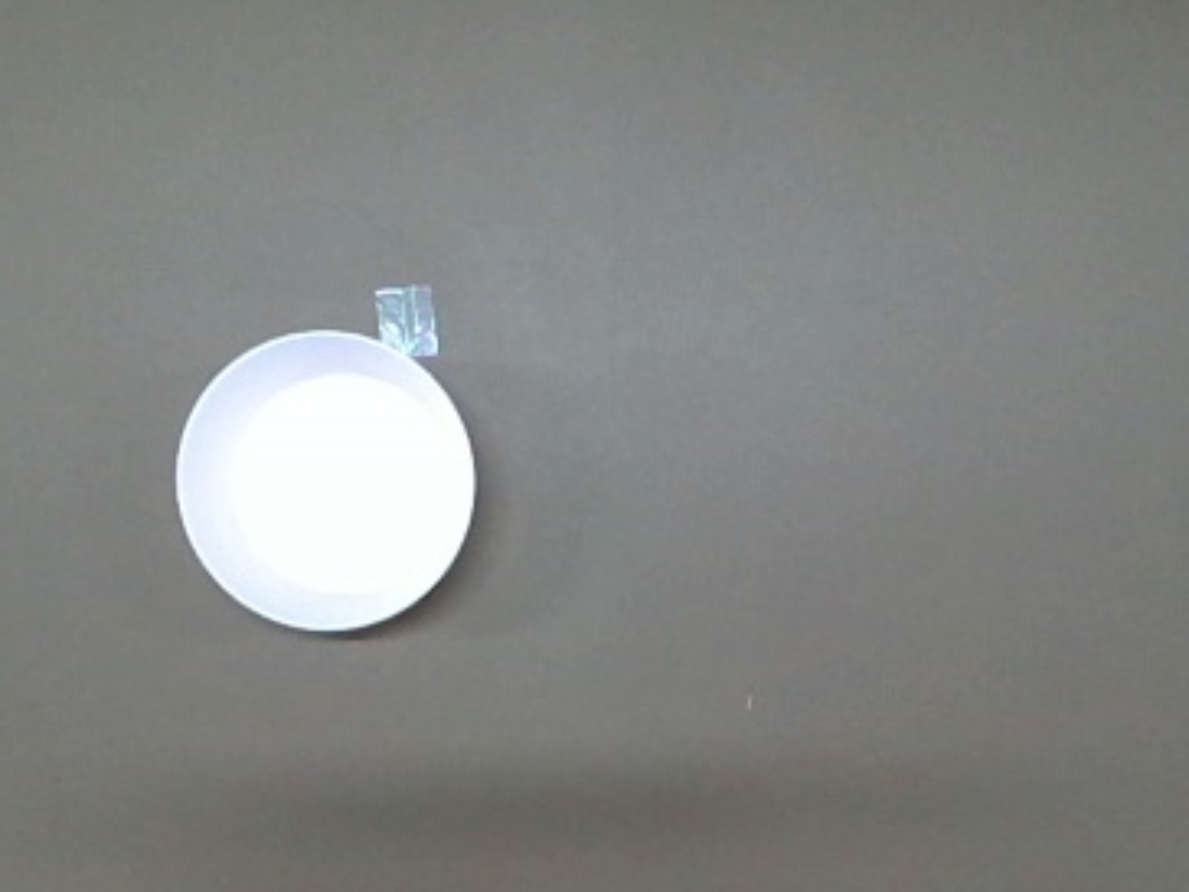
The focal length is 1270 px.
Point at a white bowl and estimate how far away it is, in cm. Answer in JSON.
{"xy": [321, 475], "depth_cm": 54.8}
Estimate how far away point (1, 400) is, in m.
0.548
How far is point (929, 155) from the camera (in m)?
0.529
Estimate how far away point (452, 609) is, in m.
0.553
